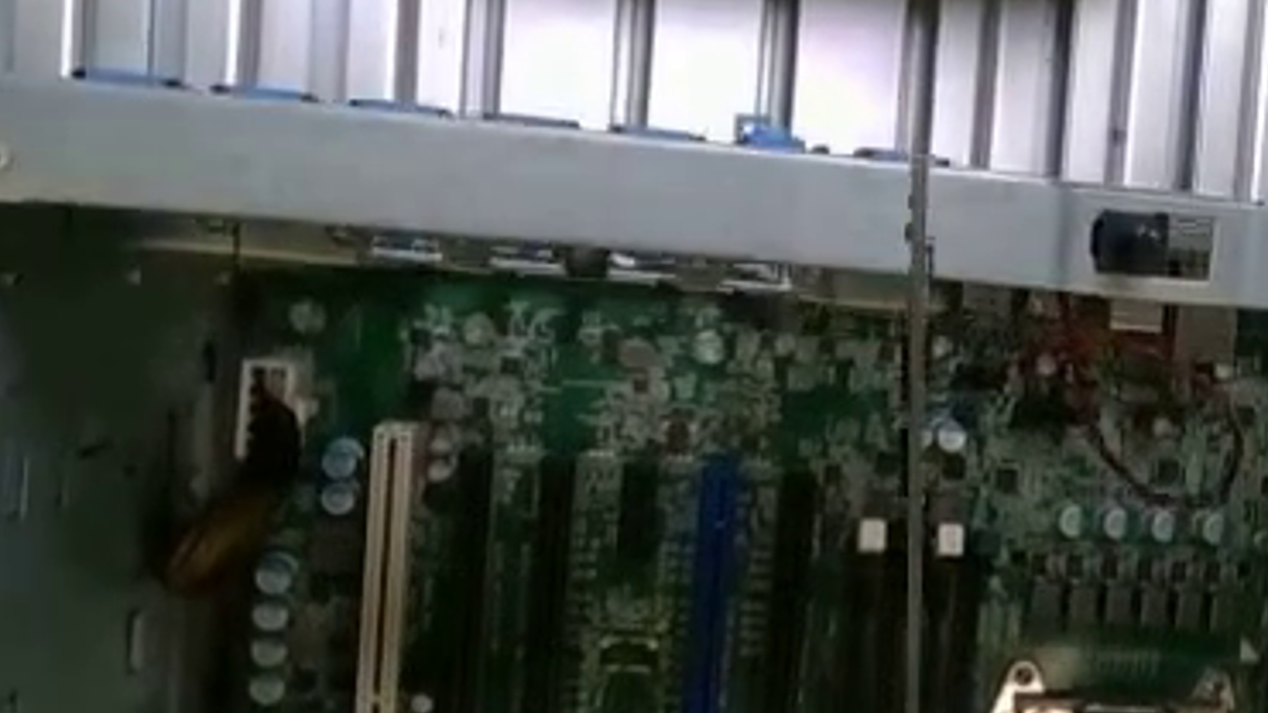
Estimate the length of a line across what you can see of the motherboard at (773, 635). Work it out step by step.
Physical size: about 27.6 cm
Endpoints: (233, 619), (1261, 651)
Apparent size = sqrt((1261 - 233)^2 + (651 - 619)^2) = 1028 px
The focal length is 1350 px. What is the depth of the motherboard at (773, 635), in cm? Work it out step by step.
Depth = focal length * physical size / apparent size = 1350 * 27.6 / 1028 = 36.2 cm
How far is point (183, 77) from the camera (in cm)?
34.2
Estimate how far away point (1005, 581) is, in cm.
36.6
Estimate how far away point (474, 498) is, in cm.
33.9
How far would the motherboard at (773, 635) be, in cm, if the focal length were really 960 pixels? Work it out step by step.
Depth = focal length * physical size / apparent size = 960 * 27.6 / 1028 = 25.8 cm
